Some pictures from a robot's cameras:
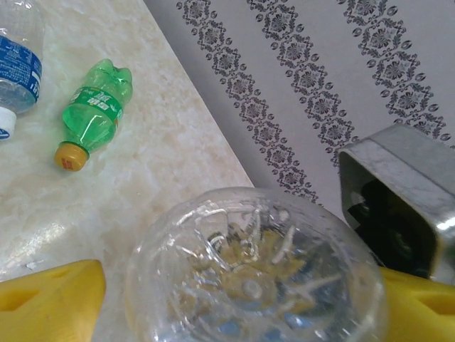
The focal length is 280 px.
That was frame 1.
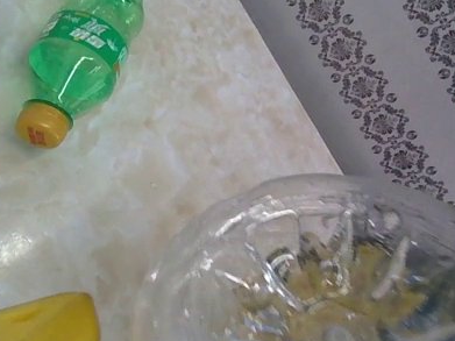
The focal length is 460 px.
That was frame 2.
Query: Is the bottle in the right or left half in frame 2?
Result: Left
